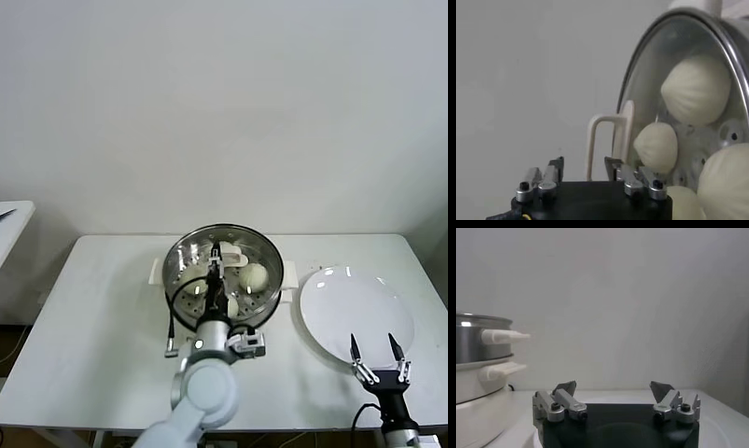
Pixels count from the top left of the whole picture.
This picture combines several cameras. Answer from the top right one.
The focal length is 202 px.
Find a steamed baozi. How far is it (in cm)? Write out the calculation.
Location: (696, 90)
Edges: (671, 72), (724, 108)
Size in the image = sqrt((724 - 671)**2 + (108 - 72)**2) = 64 px
Real size ~ 6.6 cm
Distance = focal length * real size / size in the image = 202 * 6.6 / 64 = 20.8 cm
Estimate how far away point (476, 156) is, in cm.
53.7
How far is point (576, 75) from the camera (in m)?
0.536
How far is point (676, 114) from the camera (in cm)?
23.9
